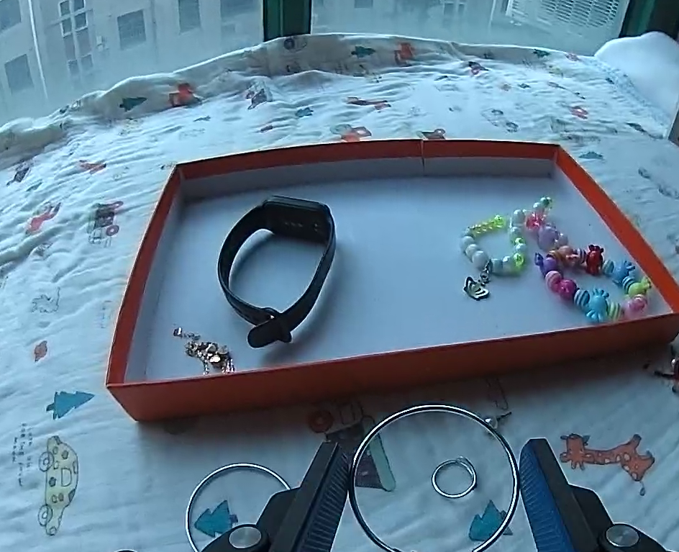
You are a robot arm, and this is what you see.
- Next, the distance between the spot at (x=628, y=44) and the spot at (x=479, y=471). Report lengths in cm.
- 71.5 centimetres
- So how far away from us is the spot at (x=603, y=445) in this picture? Report lengths in cm.
- 16.5 centimetres
- Can you tell if the spot at (x=628, y=44) is more than 20 centimetres away from the camera? Answer yes or no.
- Yes
